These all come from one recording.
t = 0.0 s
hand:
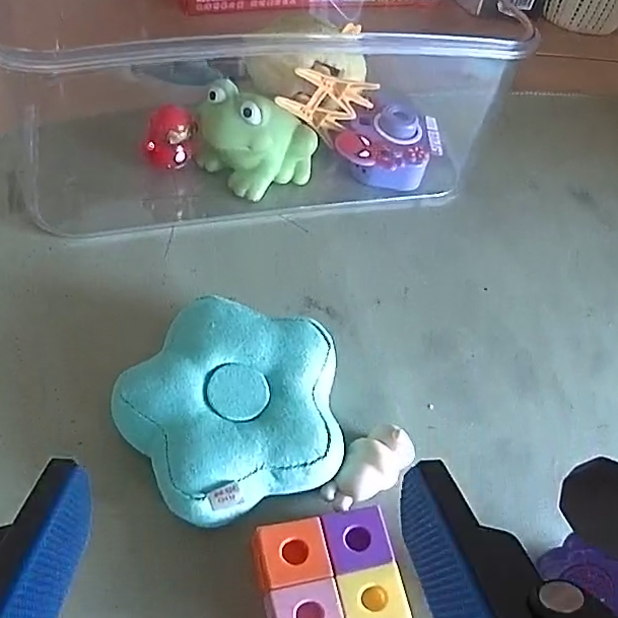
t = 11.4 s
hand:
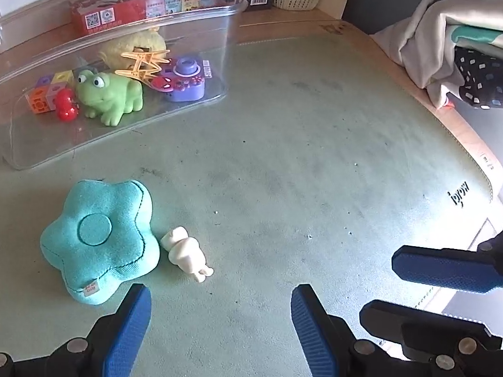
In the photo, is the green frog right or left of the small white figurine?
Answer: left
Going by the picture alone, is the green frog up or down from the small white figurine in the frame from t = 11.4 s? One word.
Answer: up
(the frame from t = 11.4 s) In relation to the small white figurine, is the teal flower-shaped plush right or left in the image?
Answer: left
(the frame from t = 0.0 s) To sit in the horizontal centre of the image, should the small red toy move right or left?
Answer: right
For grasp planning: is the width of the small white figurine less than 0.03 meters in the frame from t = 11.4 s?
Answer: Yes.
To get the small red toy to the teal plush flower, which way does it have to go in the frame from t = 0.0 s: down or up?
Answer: down
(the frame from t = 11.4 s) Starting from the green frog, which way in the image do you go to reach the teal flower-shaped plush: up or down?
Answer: down
